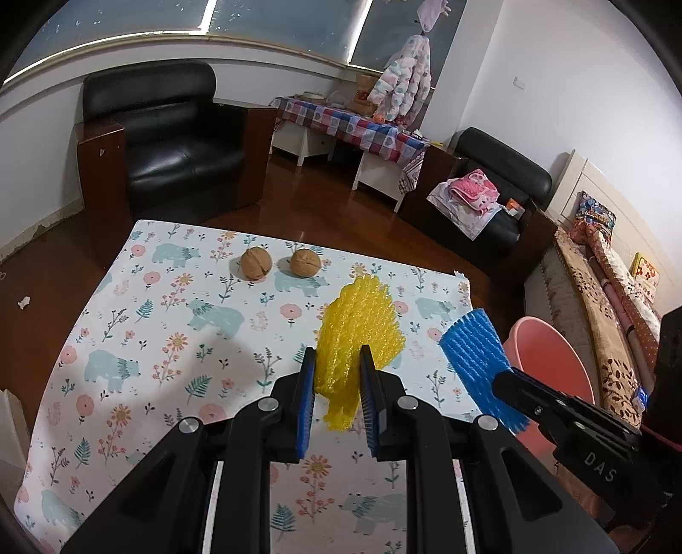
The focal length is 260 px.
Question: Would you say the spot at 137,399 sits under 10 centimetres away from the camera? Yes or no?
Answer: No.

Question: Would you say the spot at 489,166 sits under 60 centimetres away from the camera? Yes or no?
Answer: No.

Question: Would you say the spot at 293,211 sits under 300 centimetres away from the camera? Yes or no?
Answer: Yes.

Question: Would you say the spot at 223,330 sits under 9.5 centimetres away from the camera? Yes or no?
Answer: No.

Question: Would you say the spot at 541,180 sits under 80 centimetres away from the camera? Yes or no?
Answer: No.

Question: Would you say the spot at 460,425 sits under 4 centimetres away from the camera? Yes or no?
Answer: No.

Question: If I'm looking through this camera, how far away is the spot at 417,155? Roughly is fine. Say it as you would aloud.
Answer: One hundred thirty-nine centimetres.

